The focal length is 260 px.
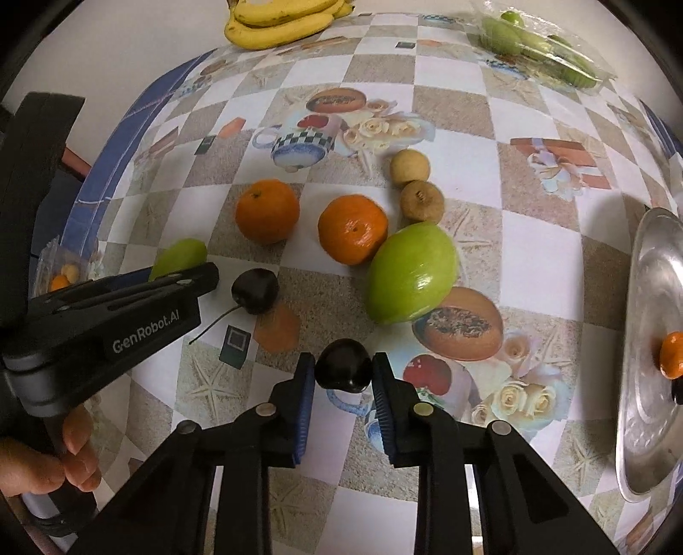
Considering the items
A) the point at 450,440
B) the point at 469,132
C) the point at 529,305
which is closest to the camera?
the point at 450,440

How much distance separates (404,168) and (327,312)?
95 mm

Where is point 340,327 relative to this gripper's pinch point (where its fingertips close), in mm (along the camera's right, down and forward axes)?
(-1, -18, 16)

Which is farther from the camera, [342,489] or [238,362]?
[238,362]

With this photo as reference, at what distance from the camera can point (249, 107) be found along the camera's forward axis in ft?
0.68

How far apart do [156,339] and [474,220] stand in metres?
0.17

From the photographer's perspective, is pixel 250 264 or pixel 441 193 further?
pixel 250 264

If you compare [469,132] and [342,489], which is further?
[469,132]

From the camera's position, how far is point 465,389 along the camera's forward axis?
123 mm

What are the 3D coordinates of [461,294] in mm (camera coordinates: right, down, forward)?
(67, 1, 135)

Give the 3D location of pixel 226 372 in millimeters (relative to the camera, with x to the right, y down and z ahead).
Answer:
(-75, 52, 154)

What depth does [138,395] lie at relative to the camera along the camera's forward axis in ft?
0.56

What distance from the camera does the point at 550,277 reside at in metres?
0.12

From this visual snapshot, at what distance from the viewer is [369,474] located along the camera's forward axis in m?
0.12

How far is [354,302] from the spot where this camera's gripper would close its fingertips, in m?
0.04

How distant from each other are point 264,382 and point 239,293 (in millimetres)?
55

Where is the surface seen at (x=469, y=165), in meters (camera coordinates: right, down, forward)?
(0.088, -0.088, 0.147)

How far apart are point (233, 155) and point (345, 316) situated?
173mm

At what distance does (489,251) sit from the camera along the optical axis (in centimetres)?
13.5

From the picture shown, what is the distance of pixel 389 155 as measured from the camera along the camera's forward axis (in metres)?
0.16

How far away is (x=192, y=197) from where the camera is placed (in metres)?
0.20

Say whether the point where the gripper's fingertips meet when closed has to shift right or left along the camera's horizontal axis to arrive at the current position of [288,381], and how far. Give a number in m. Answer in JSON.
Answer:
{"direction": "left", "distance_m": 0.021}

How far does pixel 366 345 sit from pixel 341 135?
0.497 ft

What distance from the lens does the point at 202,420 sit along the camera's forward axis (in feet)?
0.50

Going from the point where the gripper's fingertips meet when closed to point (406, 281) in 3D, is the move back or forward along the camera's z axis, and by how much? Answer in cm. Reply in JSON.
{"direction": "back", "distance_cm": 1.9}

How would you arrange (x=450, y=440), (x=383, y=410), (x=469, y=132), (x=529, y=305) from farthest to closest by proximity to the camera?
(x=469, y=132) → (x=529, y=305) → (x=383, y=410) → (x=450, y=440)

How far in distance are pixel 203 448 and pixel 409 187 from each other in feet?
0.49
